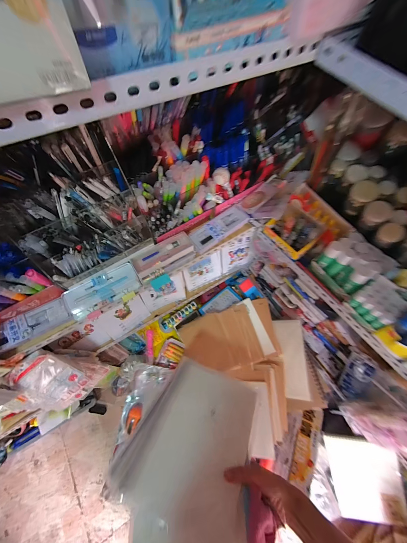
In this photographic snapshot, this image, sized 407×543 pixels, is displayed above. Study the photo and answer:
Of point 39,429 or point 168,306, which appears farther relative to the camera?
point 39,429

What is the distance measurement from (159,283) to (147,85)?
41.9 cm

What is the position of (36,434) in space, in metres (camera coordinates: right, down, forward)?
(-0.756, 0.736, 0.972)

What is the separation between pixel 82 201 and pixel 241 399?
54.9cm

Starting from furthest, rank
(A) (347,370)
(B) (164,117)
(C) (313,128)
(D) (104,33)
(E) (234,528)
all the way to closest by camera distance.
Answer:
(A) (347,370) > (C) (313,128) > (B) (164,117) > (E) (234,528) > (D) (104,33)

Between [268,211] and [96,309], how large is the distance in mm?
526

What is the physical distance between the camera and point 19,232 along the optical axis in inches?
16.50

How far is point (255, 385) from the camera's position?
0.724 metres

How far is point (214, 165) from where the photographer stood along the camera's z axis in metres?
0.561

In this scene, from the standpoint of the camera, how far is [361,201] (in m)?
0.471

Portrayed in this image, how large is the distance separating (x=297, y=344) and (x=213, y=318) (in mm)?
313

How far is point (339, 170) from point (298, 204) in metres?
0.119

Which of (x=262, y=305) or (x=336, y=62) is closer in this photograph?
(x=336, y=62)

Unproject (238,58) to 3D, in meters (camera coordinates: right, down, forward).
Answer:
(0.042, -0.258, 0.260)

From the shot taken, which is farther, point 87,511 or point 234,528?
point 87,511

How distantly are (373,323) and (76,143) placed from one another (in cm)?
71.2

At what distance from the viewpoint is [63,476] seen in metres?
0.937

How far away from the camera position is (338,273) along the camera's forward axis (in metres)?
0.549

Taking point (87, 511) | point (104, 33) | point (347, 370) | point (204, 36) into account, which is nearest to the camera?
point (104, 33)

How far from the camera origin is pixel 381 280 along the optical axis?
0.472m

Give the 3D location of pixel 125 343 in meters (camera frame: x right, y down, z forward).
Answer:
(-0.353, 0.326, 0.972)

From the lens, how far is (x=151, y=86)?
0.234 meters

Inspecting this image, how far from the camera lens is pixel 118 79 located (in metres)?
0.211
